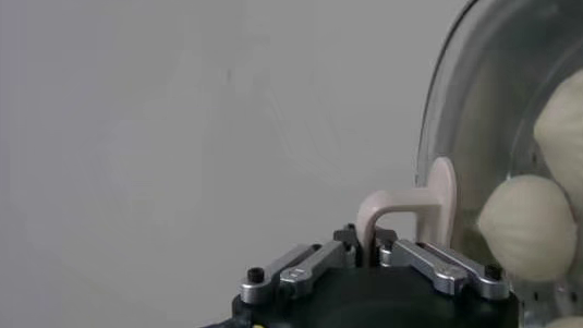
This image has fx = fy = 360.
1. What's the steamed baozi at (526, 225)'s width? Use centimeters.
6.0
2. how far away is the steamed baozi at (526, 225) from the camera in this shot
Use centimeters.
24.0
